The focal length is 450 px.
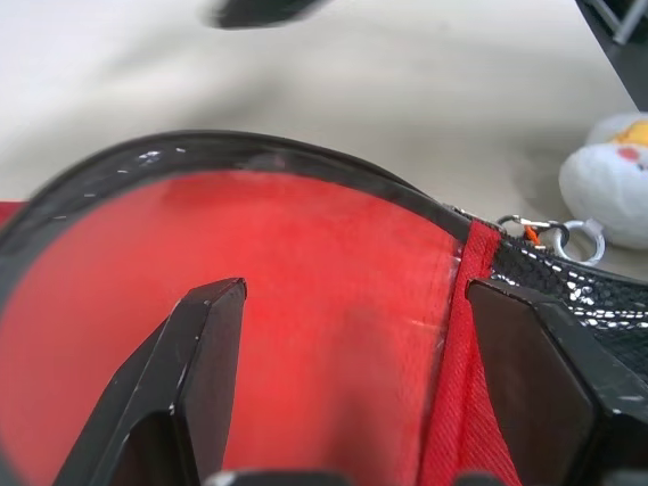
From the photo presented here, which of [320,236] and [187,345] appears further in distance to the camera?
[320,236]

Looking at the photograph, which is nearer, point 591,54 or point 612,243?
point 612,243

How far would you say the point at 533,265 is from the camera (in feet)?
0.536

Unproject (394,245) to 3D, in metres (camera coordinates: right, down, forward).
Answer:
(0.027, 0.001, 0.171)

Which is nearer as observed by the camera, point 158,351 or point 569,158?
point 158,351

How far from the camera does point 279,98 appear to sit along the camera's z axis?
0.842 ft

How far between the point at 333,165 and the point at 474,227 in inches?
2.53

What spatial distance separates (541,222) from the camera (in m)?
0.214

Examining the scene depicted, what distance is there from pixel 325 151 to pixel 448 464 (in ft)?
0.425

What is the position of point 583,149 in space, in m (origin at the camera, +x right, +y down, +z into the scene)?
(0.119, -0.043, 0.204)

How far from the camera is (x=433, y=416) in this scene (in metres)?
0.128

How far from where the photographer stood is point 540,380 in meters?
0.071

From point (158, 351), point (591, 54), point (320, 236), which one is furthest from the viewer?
point (591, 54)

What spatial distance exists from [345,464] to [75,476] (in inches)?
3.31

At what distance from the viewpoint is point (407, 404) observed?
131 millimetres

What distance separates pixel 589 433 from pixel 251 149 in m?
0.161

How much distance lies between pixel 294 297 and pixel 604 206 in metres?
0.141

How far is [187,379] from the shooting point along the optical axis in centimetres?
6.2

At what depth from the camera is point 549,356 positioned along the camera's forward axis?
2.73 inches

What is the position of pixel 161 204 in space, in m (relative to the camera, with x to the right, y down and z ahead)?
(-0.065, -0.015, 0.175)

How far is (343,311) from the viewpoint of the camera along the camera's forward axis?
0.500 ft

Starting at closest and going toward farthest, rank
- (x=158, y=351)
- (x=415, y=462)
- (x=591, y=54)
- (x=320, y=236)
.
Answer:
(x=158, y=351) → (x=415, y=462) → (x=320, y=236) → (x=591, y=54)

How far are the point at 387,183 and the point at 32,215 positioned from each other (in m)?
0.137
